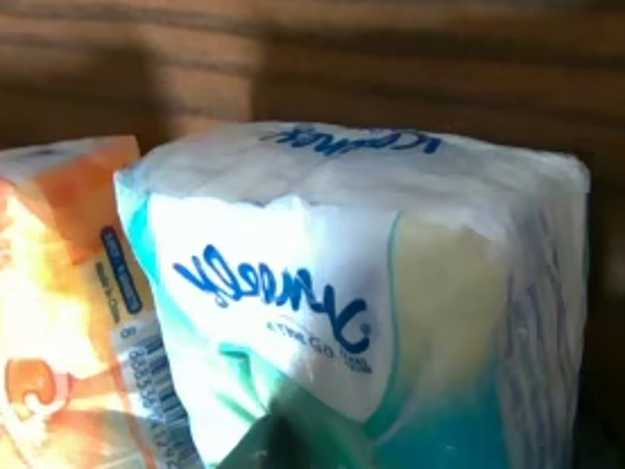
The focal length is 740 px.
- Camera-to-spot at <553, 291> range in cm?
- 7.0 cm
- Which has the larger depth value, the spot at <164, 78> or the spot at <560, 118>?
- the spot at <164, 78>
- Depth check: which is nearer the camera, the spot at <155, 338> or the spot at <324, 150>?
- the spot at <324, 150>
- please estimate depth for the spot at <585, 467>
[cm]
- 7.6 cm
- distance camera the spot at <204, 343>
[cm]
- 9.1 cm
